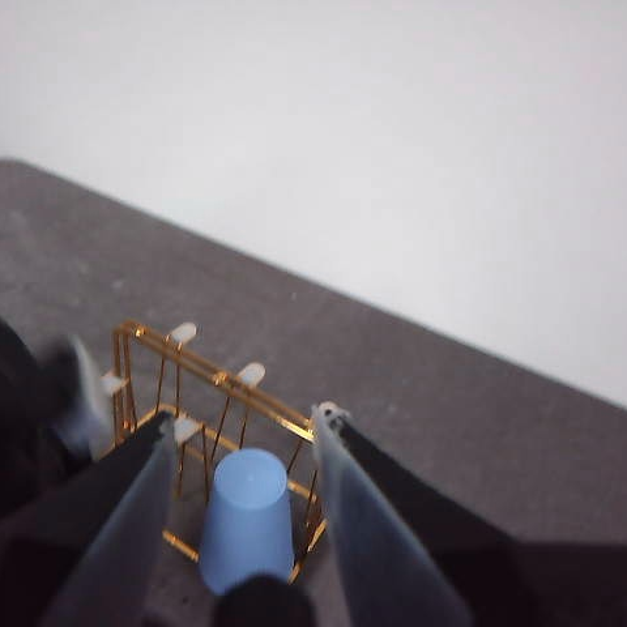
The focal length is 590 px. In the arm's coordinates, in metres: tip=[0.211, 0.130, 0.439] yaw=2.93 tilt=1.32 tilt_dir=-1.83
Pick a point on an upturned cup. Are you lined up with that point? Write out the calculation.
Upturned cup: at (247, 521)
Going straight down, the gripper lands at: (226, 581)
Gap right in the image: about 0.042 m
Gap up in the image: about 0.179 m
Image right, in the arm's axes = (cos(yaw), sin(yaw)) = (cos(2.93), sin(2.93)) = (-0.978, 0.210)
Image up, in the arm's axes = (-sin(yaw), cos(yaw)) = (-0.210, -0.978)
Move = gap right * image right + gap up * image up = 0.042 * (-0.978, 0.210) + 0.179 * (-0.210, -0.978) = (-0.079, -0.166) m
Target = tip + move = (0.211, 0.130) + (-0.079, -0.166) = (0.132, -0.036) m
Length of the move = sqrt((-0.079)^2 + (-0.166)^2) = 0.184 m
Lined up (within 0.02 m)? 0.184 >= 0.02, so no
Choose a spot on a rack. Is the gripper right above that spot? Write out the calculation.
Rack: at (218, 380)
Going straight down, the gripper lands at: (226, 581)
Gap right in the image: about 0.011 m
Gap up in the image: about 0.279 m
Image right, in the arm's axes = (cos(yaw), sin(yaw)) = (cos(2.93), sin(2.93)) = (-0.978, 0.210)
Image up, in the arm's axes = (-sin(yaw), cos(yaw)) = (-0.210, -0.978)
Move = gap right * image right + gap up * image up = 0.011 * (-0.978, 0.210) + 0.279 * (-0.210, -0.978) = (-0.069, -0.271) m
Target = tip + move = (0.211, 0.130) + (-0.069, -0.271) = (0.142, -0.141) m
Length of the move = sqrt((-0.069)^2 + (-0.271)^2) = 0.280 m
Lined up (within 0.02 m)? 0.280 >= 0.02, so no
